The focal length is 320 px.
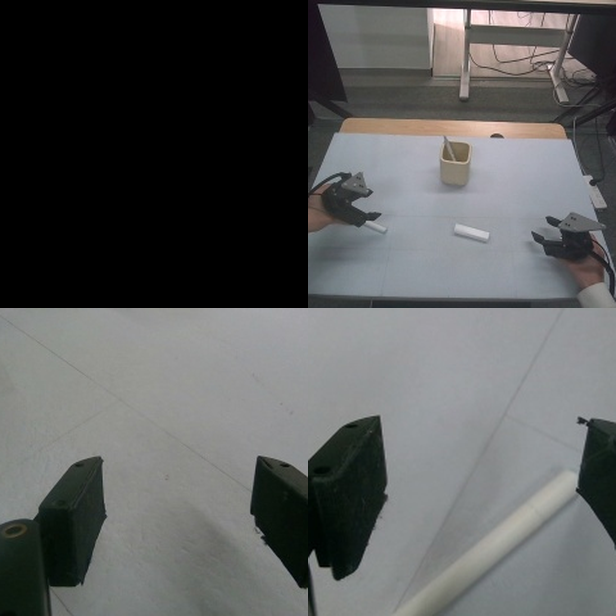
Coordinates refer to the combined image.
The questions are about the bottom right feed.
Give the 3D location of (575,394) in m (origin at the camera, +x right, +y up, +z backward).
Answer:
(0.062, 0.037, -0.175)

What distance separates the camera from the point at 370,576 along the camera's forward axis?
162mm

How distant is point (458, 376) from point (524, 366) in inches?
1.49

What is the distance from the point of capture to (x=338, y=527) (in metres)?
0.080

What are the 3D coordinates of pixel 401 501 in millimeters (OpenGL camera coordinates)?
(-32, -21, -170)

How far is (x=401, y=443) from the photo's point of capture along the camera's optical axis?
0.177 meters

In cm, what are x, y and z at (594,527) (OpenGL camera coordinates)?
(6.6, -3.3, -15.9)

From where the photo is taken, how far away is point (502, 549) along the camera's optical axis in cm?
15.5

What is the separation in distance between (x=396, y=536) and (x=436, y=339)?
0.115 metres

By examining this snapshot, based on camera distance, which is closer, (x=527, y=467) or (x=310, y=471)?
(x=310, y=471)

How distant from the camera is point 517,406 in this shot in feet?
0.580

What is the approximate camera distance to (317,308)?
7.98 inches

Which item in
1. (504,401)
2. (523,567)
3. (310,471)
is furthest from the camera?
(504,401)

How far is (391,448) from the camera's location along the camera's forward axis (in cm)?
17.7

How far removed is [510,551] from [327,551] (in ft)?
0.325

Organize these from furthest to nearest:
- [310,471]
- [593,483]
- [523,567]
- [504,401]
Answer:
[504,401] → [523,567] → [593,483] → [310,471]

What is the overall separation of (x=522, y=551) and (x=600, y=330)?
130mm

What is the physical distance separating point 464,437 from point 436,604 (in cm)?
8.7

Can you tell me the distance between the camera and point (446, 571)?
0.160 m

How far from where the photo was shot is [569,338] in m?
0.183

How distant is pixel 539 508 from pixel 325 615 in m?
0.121

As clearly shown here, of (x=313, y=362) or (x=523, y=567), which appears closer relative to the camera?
(x=523, y=567)

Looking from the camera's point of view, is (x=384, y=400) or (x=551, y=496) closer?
(x=551, y=496)
